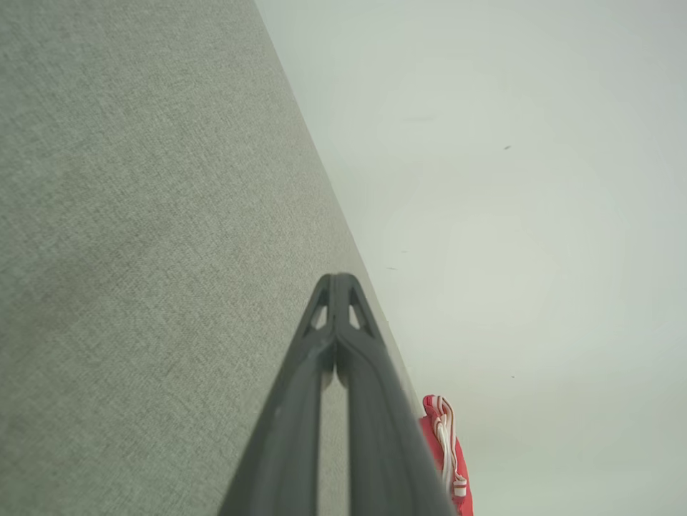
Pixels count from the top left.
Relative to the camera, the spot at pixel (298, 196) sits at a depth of 281mm.
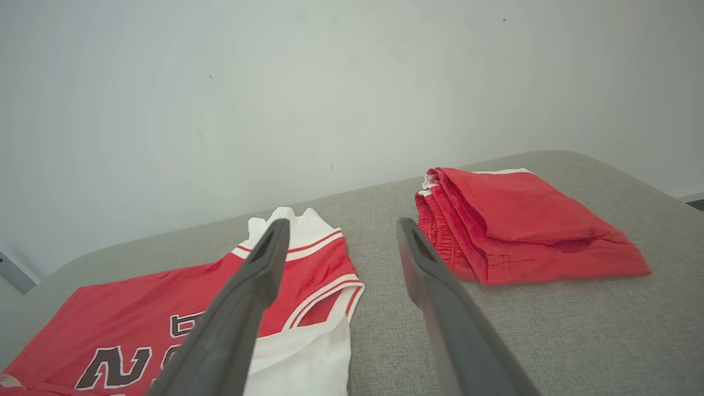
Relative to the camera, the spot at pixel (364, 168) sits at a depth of 608mm.
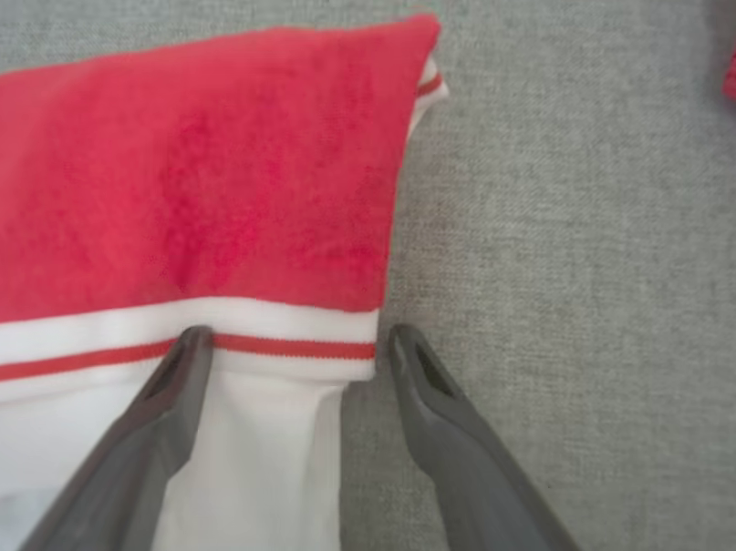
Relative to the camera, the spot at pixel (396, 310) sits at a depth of 101mm.
